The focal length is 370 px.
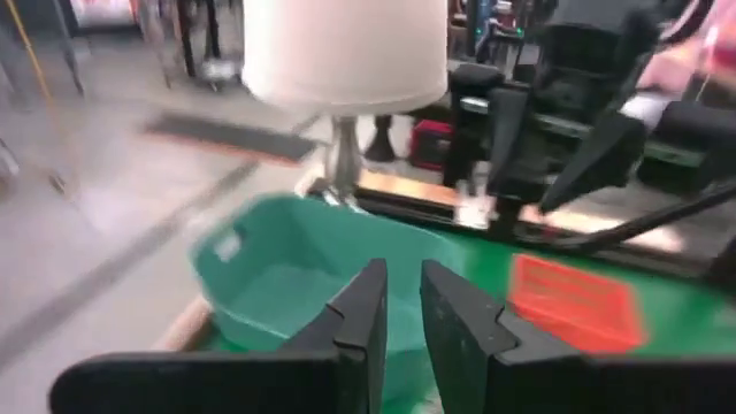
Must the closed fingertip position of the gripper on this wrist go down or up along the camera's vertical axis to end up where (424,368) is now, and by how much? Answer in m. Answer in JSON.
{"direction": "down", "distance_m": 0.147}

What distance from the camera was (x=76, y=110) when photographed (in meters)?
3.126

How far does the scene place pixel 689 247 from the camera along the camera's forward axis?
26.72 inches

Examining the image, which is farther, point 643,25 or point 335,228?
point 335,228

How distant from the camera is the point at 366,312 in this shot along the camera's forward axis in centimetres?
7.1

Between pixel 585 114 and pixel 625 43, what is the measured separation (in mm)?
50

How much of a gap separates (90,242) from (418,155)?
1973mm

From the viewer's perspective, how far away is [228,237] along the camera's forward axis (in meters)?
0.451

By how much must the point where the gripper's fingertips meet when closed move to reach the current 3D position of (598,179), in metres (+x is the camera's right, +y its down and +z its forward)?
(0.145, -0.040, 0.144)

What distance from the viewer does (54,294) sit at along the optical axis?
1531 mm

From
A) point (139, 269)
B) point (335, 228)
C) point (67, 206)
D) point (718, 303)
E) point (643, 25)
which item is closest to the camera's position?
point (643, 25)

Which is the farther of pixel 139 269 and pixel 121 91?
pixel 121 91

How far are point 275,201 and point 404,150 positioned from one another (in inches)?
98.77

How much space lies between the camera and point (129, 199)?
7.063 ft

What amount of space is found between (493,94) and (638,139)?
0.102 meters

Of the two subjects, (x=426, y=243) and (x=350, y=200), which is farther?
(x=350, y=200)

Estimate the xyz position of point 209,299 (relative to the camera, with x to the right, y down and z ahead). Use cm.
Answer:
(-16.6, 9.2, 38.2)

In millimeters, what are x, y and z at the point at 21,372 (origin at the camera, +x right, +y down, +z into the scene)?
(-1185, 547, 1251)

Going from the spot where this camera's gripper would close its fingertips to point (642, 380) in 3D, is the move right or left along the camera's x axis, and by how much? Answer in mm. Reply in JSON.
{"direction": "right", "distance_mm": 16}

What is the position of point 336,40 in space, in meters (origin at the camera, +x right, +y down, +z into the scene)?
(-0.035, -0.167, 0.366)

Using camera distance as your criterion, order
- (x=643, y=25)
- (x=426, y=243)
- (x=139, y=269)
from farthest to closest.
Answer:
(x=139, y=269) → (x=426, y=243) → (x=643, y=25)

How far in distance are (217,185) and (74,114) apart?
69.43 inches

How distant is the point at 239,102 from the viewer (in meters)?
3.620

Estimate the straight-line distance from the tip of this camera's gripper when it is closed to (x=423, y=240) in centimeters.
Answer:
36.3

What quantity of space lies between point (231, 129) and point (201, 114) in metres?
0.460

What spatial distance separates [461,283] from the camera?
8.8 centimetres

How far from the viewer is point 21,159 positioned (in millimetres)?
2391
